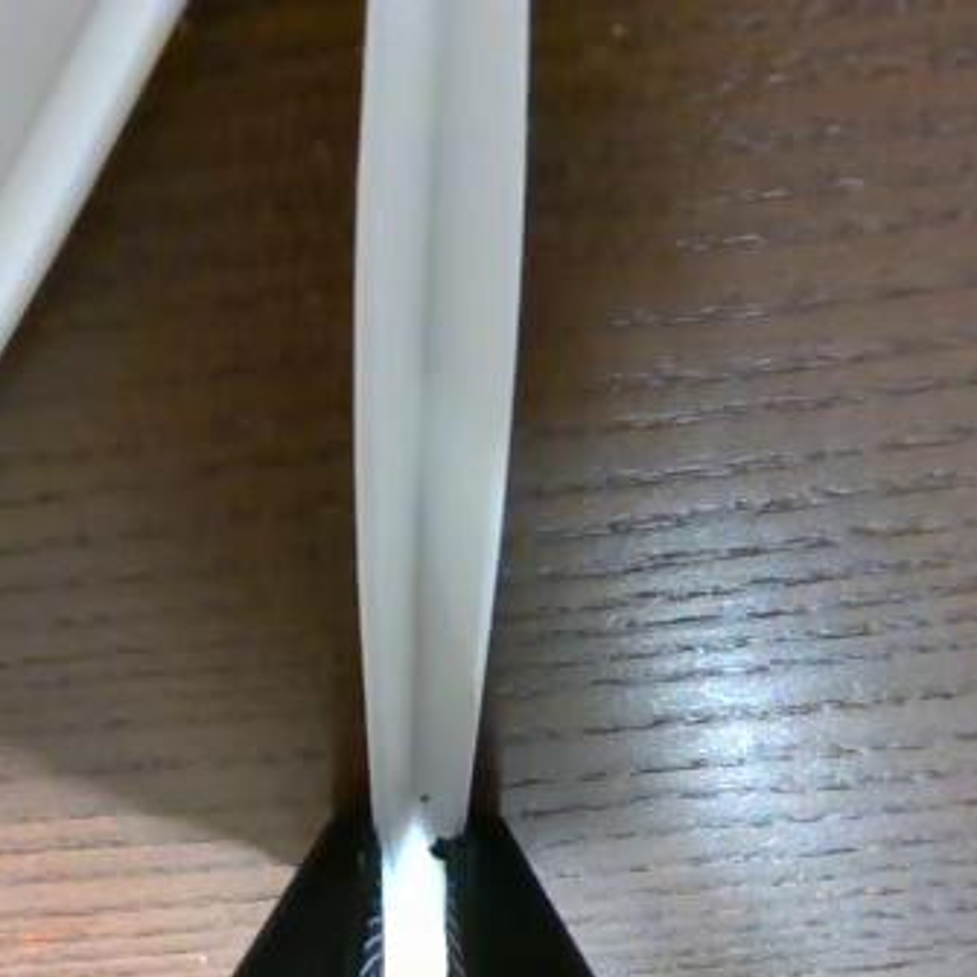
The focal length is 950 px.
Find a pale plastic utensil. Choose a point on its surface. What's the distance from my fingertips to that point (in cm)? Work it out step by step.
Where the fingertips would meet: pixel (395, 861), depth ≈ 9.5 cm
Pale plastic utensil: pixel (444, 161), depth ≈ 6.5 cm
Ahead = object depth - fingertip depth = 6.5 - 9.5 = -3.0 cm
Right of the fingertips ≈ 0.4 cm
Down from the fingertips ≈ -5.9 cm
Distance = √(ahead² + right² + down²) = √((-3.0)² + 0.4² + (-5.9)²) = 6.6 cm
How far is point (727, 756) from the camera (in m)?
0.091
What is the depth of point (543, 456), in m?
0.076
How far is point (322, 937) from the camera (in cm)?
6.7
